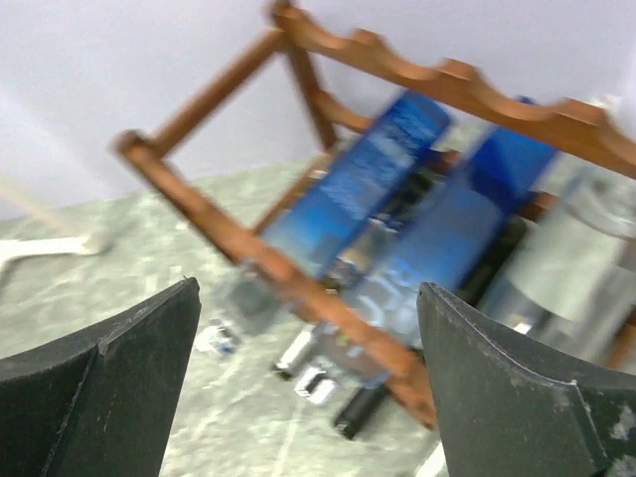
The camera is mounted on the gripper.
relative depth the spot at pixel (80, 237) wrt the spot at pixel (313, 197): 0.28 meters
real distance the spot at pixel (49, 238) to the spot at pixel (262, 115): 0.45 meters
farthest of the spot at pixel (422, 79) and the spot at pixel (49, 238): The spot at pixel (49, 238)
camera distance the spot at pixel (262, 115) minus the spot at pixel (388, 242): 0.27 meters
the spot at pixel (404, 292) camera range: 0.33 meters
